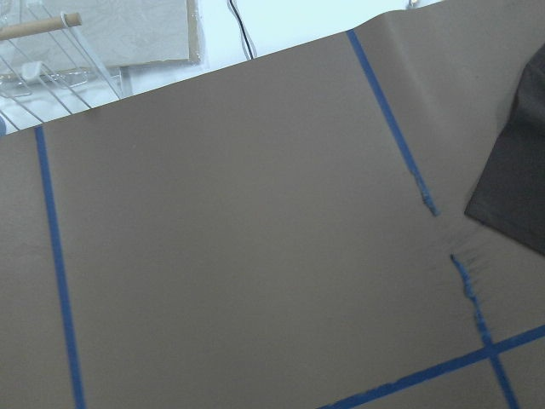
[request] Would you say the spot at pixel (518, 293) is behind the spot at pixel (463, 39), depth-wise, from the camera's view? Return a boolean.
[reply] False
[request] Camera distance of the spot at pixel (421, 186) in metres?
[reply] About 0.445 meters.
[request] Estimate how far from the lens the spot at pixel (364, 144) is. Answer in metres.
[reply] About 0.456 meters.
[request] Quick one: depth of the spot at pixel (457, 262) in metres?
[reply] About 0.423 meters.
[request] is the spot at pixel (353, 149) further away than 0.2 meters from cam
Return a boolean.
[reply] True
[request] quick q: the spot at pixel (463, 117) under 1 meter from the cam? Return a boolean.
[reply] True
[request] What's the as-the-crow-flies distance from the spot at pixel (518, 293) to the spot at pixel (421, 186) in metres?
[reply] About 0.149 meters.
